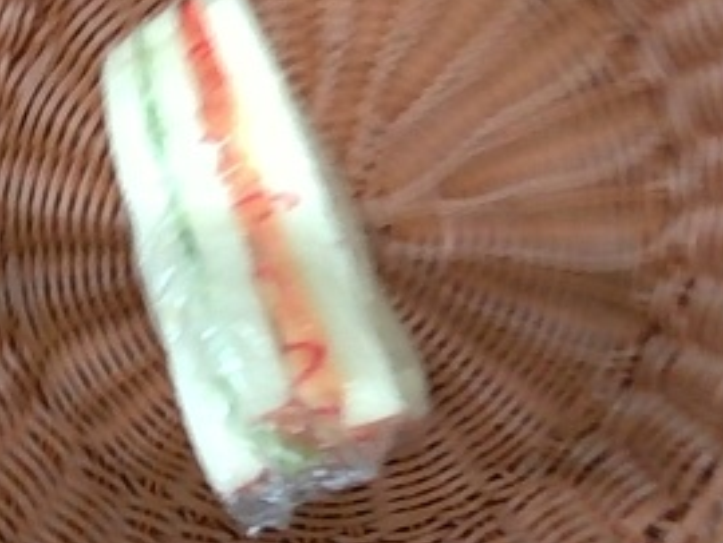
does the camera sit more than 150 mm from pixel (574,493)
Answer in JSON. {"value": true}
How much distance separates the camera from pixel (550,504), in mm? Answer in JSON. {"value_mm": 341}
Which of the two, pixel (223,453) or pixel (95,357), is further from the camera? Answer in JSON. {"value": "pixel (95,357)"}
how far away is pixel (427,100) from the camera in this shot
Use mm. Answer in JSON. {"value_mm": 323}
